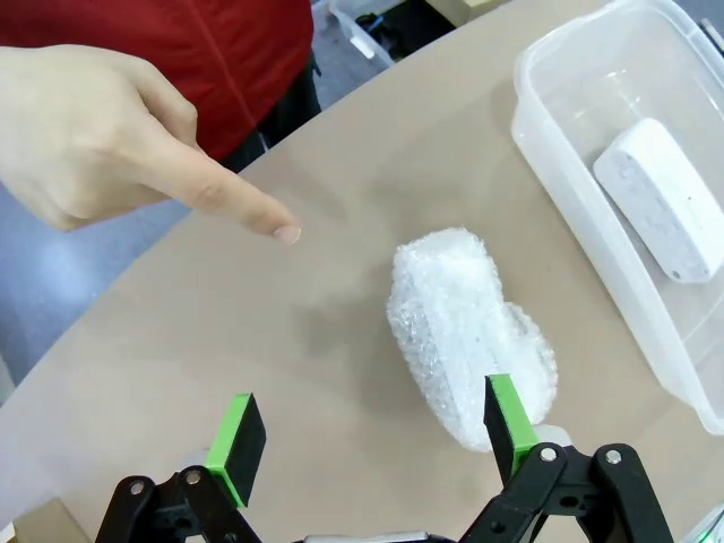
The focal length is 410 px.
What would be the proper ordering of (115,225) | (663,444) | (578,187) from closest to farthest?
(578,187), (663,444), (115,225)

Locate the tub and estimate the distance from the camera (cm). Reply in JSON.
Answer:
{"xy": [566, 216], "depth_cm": 30.5}

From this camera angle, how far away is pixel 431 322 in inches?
9.62

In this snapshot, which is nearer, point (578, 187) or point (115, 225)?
point (578, 187)

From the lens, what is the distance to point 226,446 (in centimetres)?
11.0

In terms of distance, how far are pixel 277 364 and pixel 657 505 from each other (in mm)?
299

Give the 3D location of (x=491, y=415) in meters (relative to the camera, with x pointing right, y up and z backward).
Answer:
(0.042, -0.046, -0.128)

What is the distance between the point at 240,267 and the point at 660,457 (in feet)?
1.439

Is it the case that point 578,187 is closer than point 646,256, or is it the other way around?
point 578,187

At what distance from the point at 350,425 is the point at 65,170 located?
0.917 feet

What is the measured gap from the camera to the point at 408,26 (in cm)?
114.7

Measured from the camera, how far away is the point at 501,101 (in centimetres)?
32.6

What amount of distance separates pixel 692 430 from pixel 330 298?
1.273ft

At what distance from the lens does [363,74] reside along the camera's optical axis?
1242 millimetres

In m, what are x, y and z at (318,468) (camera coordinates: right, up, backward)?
(-0.040, -0.163, -0.326)

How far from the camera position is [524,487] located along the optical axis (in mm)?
83

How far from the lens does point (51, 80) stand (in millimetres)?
115

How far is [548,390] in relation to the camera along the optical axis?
0.798ft
